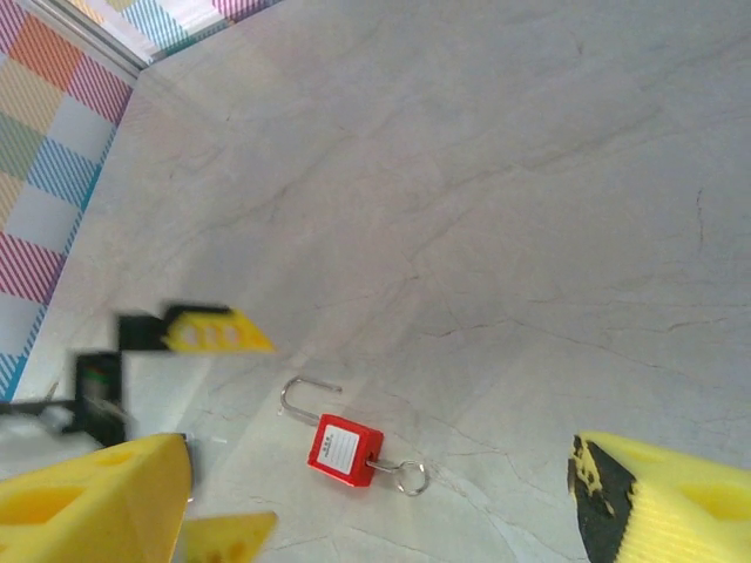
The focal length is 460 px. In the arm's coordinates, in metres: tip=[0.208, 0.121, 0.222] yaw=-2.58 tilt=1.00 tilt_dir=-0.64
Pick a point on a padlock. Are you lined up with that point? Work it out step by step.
Padlock: at (345, 452)
Going straight down, the gripper lands at: (564, 484)
Gap right in the picture: about -0.138 m
Gap up in the picture: about 0.024 m
Picture right, in the arm's axes = (cos(yaw), sin(yaw)) = (cos(-2.58), sin(-2.58)) = (-0.846, -0.533)
Picture up, in the arm's axes = (-sin(yaw), cos(yaw)) = (0.533, -0.846)
Move = gap right * picture right + gap up * picture up = -0.138 * (-0.846, -0.533) + 0.024 * (0.533, -0.846) = (0.130, 0.053) m
New position = tip + move = (0.208, 0.121) + (0.130, 0.053) = (0.338, 0.174) m
Length of the move = sqrt(0.130^2 + 0.053^2) = 0.140 m
Lined up (within 0.02 m)? 0.140 >= 0.02, so no
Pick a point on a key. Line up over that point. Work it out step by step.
Key: at (383, 467)
Going straight down, the gripper lands at: (564, 484)
Gap right in the picture: about -0.118 m
Gap up in the picture: about 0.014 m
Picture right, in the arm's axes = (cos(yaw), sin(yaw)) = (cos(-2.58), sin(-2.58)) = (-0.846, -0.533)
Picture up, in the arm's axes = (-sin(yaw), cos(yaw)) = (0.533, -0.846)
Move = gap right * picture right + gap up * picture up = -0.118 * (-0.846, -0.533) + 0.014 * (0.533, -0.846) = (0.107, 0.051) m
New position = tip + move = (0.208, 0.121) + (0.107, 0.051) = (0.315, 0.172) m
Length of the move = sqrt(0.107^2 + 0.051^2) = 0.119 m
Lined up to begin with (within 0.02 m)? 0.119 >= 0.02, so no
